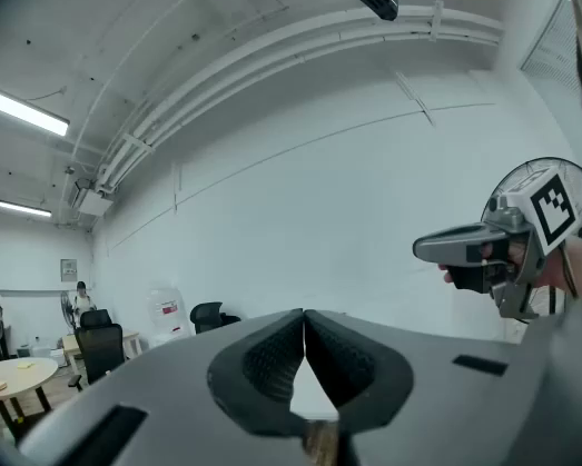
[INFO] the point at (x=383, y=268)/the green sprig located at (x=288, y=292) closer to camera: Not visible
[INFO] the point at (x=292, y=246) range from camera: 1.157 m
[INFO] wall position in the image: (x=313, y=221)
